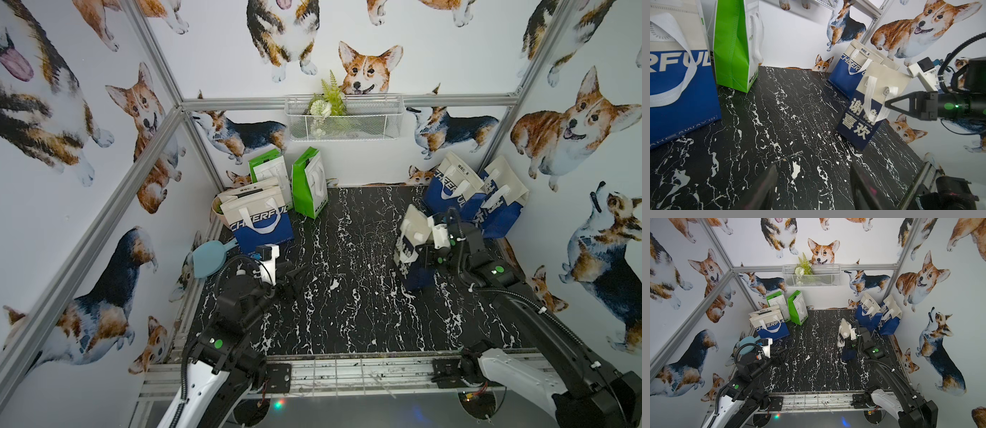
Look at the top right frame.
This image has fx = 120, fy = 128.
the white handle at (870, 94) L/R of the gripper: right
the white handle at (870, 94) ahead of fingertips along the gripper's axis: 27.7 cm
